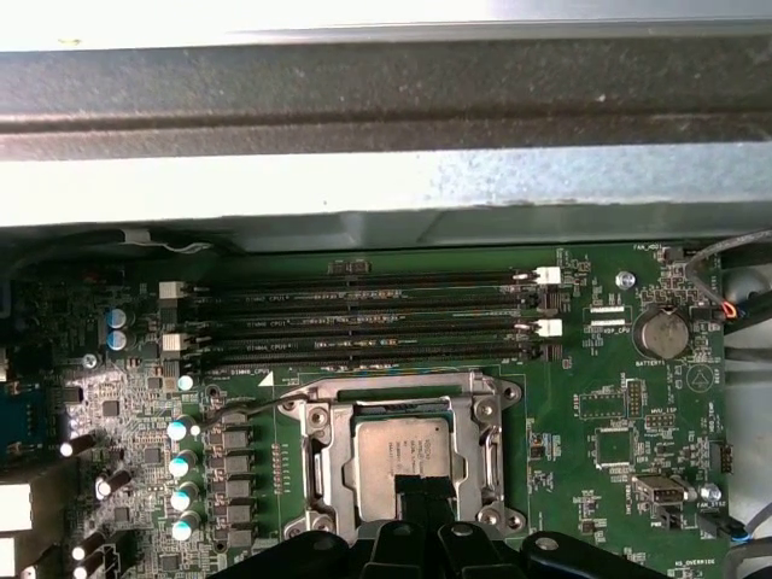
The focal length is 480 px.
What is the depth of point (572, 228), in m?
0.174
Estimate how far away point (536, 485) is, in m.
0.205
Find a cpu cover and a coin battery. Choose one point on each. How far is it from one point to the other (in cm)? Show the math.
Cpu cover: at (334, 466), depth: about 19.5 cm
Coin battery: at (659, 329), depth: about 20.0 cm
Gap across the image: about 14.7 cm
Depth gap = 20.0 - 19.5 = 0.5 cm
Straight-line distance = sqrt(gap across the image^2 + depth gap^2) = sqrt(14.7^2 + 0.5^2) = 14.7 cm
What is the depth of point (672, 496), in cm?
19.3
